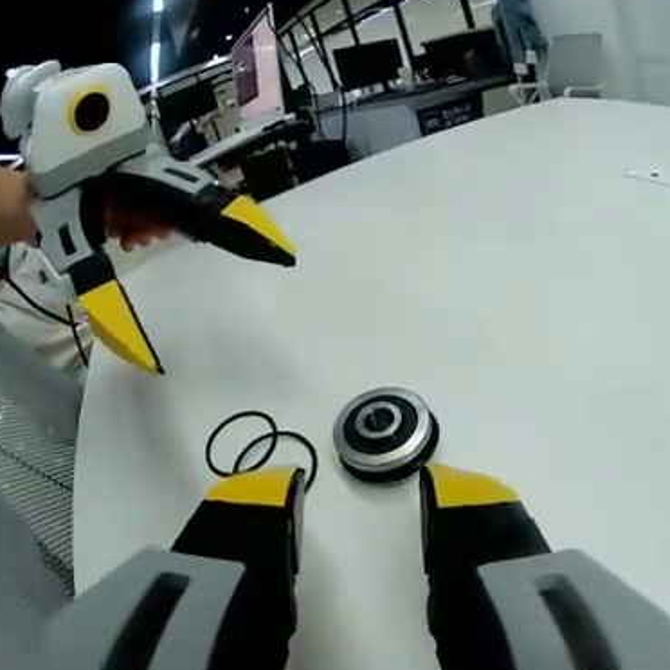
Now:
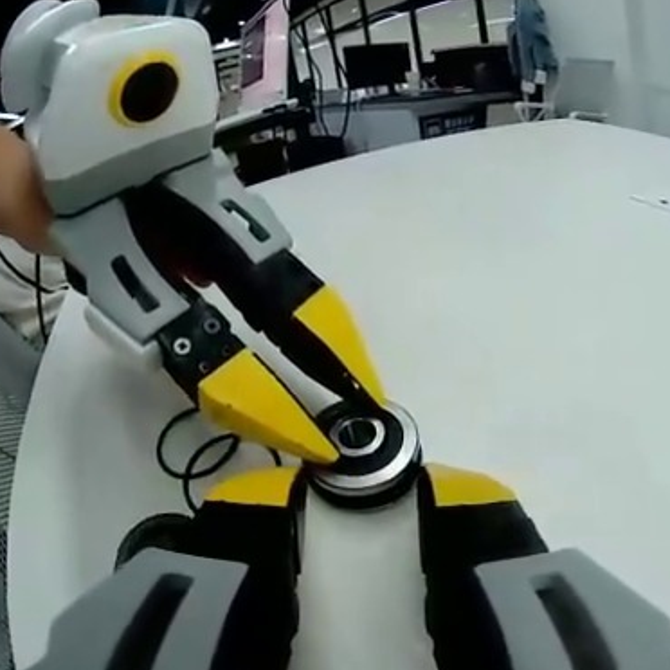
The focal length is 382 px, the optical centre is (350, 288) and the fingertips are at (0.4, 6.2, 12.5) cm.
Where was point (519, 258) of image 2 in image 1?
[516, 248]
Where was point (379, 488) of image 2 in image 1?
[400, 463]
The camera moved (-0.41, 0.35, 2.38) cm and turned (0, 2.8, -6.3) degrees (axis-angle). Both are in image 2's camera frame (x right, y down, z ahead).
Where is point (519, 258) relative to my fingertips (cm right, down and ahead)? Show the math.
Same point in image 1: (516, 248)
Lens distortion: small
With the camera's turn undone = (516, 248) rotated by (0, -2.8, 6.3) degrees = (498, 266)
Parallax in x = 498 - 519 = -21 px
Pixels from centre = 498 - 350 = 148 px
Depth = (focal length * move right - pixels from centre * move ahead) / parallax = (382 * (-0.41) - 148 * 2.38) / (-21) = (-156.62 - 352.24) / (-21) = -508.86 / (-21) = 24.2 cm
Right of the camera ≈ 11.6 cm
Down from the camera ≈ -2.1 cm
From the fingertips = (right, down, depth) - fingertips = (11.6, -2.1, 24.2) - (0.4, 6.2, 12.5) = (11.2, -8.3, 11.7) cm
Is that point where the fingertips would close? no
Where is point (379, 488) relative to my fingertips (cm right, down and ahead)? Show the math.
Same point in image 1: (400, 463)
Lens distortion: too large to triangulate
Depth ≈ 10.9 cm
Right of the camera ≈ 0.9 cm
Down from the camera ≈ 6.3 cm
From the fingertips = (right, down, depth) - fingertips = (0.9, 6.3, 10.9) - (0.4, 6.2, 12.5) = (0.5, 0.1, -1.6) cm
Is that point where the fingertips would close? yes
